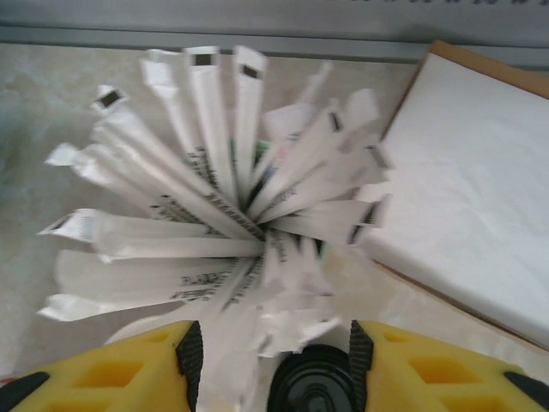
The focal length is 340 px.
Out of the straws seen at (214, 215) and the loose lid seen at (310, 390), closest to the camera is the straws.
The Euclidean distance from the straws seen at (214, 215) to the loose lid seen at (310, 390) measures 19.4 cm.
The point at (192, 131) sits 17.7 cm from the camera.
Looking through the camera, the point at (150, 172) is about 16.5 cm away.
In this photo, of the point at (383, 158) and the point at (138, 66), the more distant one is the point at (138, 66).
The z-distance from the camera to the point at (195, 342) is 8.7 cm.
